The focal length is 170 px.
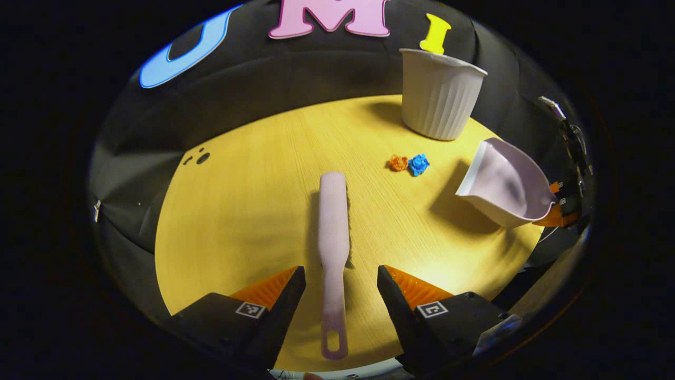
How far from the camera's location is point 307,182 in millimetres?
298

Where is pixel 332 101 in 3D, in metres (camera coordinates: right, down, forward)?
(-0.017, -0.361, 0.503)

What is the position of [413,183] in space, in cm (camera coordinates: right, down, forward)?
(13.6, -2.1, 28.1)

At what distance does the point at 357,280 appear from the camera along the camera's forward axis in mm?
195

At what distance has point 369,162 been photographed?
0.317 m

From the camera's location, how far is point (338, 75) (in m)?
0.397

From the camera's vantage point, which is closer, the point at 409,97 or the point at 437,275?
the point at 437,275

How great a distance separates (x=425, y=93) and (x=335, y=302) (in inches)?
17.35

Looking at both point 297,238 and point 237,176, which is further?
point 237,176

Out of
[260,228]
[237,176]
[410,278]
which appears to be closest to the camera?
[410,278]

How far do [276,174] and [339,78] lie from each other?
400 millimetres

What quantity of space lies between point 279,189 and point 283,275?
0.201m

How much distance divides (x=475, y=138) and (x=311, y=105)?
1.810ft

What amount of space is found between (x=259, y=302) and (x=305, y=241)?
157mm

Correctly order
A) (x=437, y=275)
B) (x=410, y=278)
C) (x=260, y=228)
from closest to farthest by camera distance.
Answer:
(x=410, y=278)
(x=437, y=275)
(x=260, y=228)

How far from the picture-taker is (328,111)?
1.508 ft

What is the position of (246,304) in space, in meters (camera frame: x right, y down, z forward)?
(-0.053, 0.072, 0.066)

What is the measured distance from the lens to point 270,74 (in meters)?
0.326

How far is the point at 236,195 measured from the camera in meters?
0.293

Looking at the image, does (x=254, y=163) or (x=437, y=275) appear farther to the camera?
(x=254, y=163)

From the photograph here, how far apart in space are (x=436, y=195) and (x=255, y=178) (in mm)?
350

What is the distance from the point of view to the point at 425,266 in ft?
0.641

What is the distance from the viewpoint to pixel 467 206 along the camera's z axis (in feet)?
0.793
